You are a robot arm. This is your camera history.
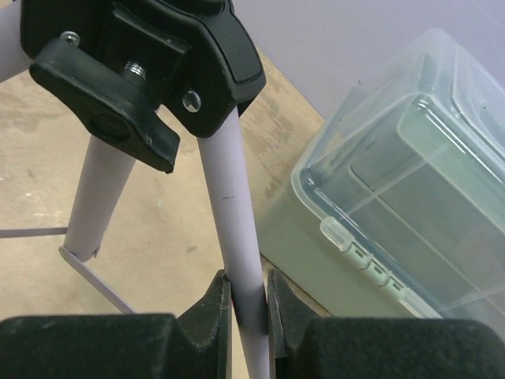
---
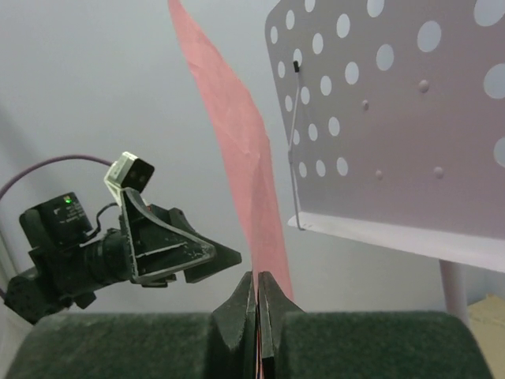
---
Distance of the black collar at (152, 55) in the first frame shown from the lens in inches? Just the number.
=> 3.3
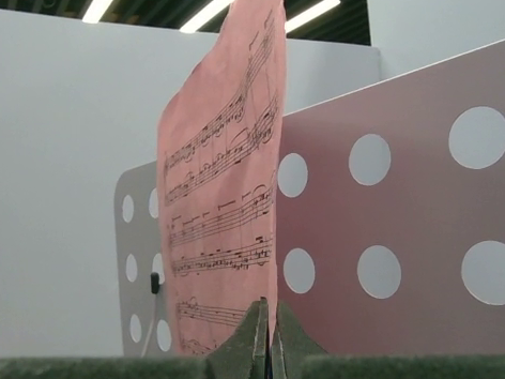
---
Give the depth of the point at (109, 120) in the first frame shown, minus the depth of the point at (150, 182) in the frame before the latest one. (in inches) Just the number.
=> -24.8
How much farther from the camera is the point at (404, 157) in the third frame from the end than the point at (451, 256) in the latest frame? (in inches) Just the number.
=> 2.6
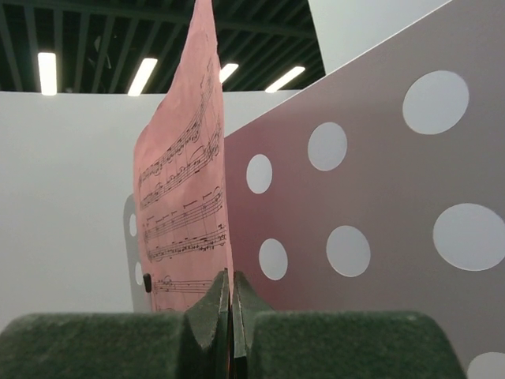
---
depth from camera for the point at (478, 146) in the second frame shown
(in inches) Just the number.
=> 8.4
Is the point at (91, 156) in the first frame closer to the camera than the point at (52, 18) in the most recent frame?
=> yep
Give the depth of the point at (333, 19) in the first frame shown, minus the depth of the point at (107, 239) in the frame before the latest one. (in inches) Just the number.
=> -5.7
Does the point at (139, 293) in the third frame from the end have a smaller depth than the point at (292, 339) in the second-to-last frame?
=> nope
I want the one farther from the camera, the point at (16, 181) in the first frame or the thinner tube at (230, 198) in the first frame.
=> point at (16, 181) in the first frame
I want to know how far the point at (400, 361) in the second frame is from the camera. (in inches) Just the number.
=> 1.2
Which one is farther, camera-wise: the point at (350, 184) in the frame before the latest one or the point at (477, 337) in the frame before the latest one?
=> point at (350, 184) in the frame before the latest one
